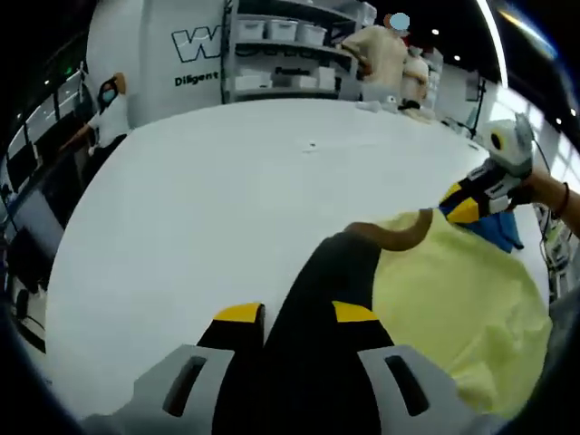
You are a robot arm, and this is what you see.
Q1. Tell me whether pixel x=219, y=182 is closer to the camera than pixel x=401, y=285. Answer yes or no.
A1. no

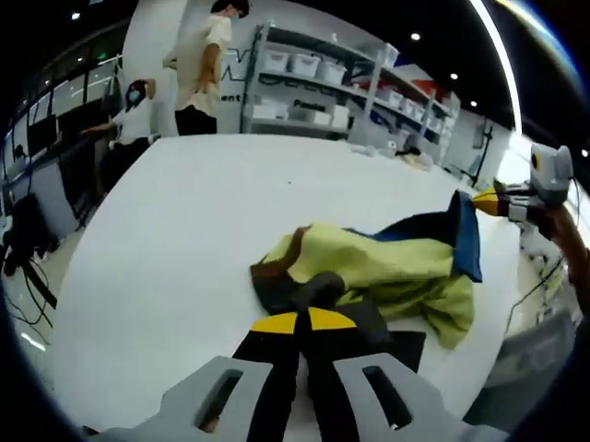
Q2. Tell me whether pixel x=202, y=164 is closer to the camera than pixel x=363, y=100. Answer yes or no.
A2. yes

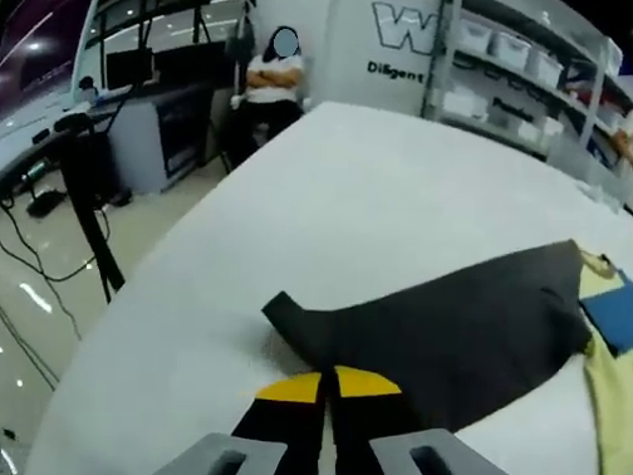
Q3. Tell me whether pixel x=238, y=176 is closer to the camera than pixel x=349, y=98. Answer yes or no.
A3. yes

